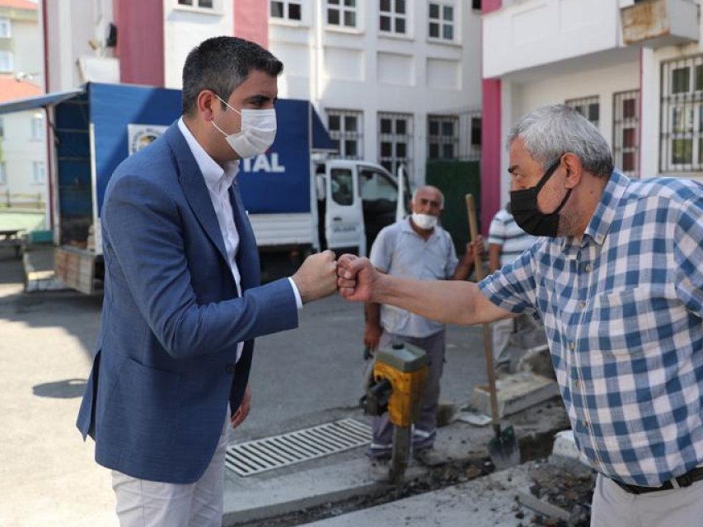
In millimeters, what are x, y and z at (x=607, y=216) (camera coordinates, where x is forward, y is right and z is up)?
(2023, 699, 129)

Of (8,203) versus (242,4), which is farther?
(8,203)

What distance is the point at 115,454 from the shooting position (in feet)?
7.69

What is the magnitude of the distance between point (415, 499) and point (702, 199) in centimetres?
323

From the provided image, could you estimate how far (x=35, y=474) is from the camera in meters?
5.23

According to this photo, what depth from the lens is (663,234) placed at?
1909 mm

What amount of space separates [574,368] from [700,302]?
40 centimetres

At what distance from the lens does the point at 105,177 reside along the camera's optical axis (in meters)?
12.0

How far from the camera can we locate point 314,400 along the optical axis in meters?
7.05

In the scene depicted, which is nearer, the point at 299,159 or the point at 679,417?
the point at 679,417

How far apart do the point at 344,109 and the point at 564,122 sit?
56.9 ft

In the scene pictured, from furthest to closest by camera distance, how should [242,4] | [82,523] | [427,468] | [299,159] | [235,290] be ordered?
[242,4] → [299,159] → [427,468] → [82,523] → [235,290]

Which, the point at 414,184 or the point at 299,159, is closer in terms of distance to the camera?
the point at 299,159

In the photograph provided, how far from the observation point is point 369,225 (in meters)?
15.0

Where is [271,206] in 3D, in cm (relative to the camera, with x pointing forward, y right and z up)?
(1363, -140, 101)

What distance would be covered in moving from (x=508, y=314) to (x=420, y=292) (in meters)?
0.34

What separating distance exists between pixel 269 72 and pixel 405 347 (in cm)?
277

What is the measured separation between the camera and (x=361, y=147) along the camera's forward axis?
19.2 meters

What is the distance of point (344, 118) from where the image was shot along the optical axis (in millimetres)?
19163

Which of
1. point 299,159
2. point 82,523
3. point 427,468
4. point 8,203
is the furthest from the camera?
point 8,203

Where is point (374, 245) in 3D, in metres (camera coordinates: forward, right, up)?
(5.81, 0.18, 0.14)

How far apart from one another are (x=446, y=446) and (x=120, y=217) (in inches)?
159

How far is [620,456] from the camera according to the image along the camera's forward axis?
202cm
